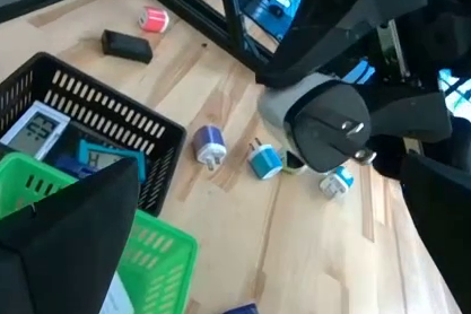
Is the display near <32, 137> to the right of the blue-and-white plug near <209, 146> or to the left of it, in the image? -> left
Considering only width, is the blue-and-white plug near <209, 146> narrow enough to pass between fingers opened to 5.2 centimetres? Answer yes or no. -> yes
